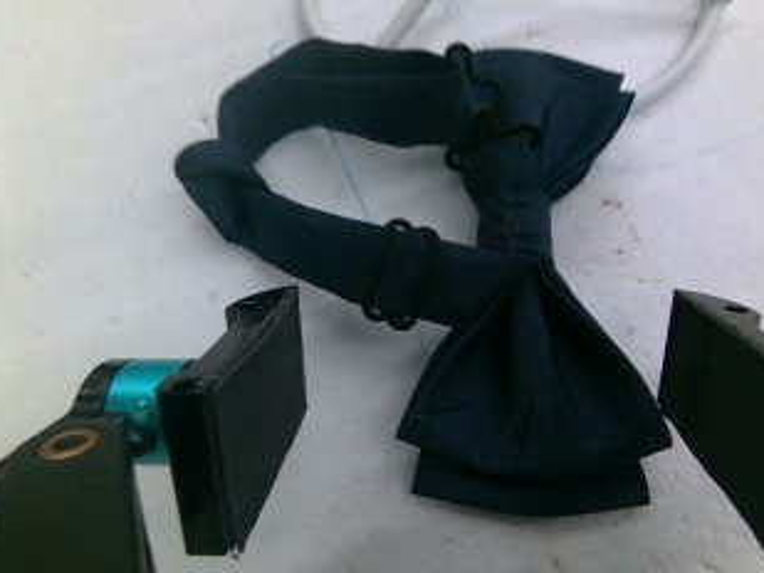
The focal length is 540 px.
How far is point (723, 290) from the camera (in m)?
0.131
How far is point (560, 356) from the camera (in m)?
0.113
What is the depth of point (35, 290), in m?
0.140
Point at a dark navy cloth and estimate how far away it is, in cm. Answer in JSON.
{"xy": [532, 426], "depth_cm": 10.8}
